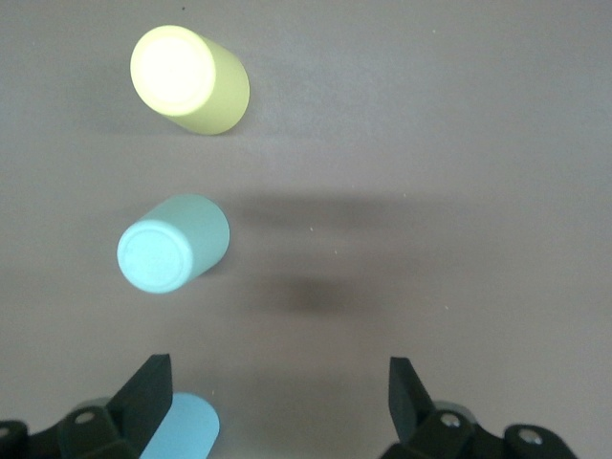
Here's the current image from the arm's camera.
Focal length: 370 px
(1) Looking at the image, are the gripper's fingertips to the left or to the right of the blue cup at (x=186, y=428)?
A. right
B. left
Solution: A
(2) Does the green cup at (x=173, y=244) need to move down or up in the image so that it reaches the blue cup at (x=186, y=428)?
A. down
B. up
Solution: A
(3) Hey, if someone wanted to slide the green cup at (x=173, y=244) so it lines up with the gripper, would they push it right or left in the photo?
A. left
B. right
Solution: B
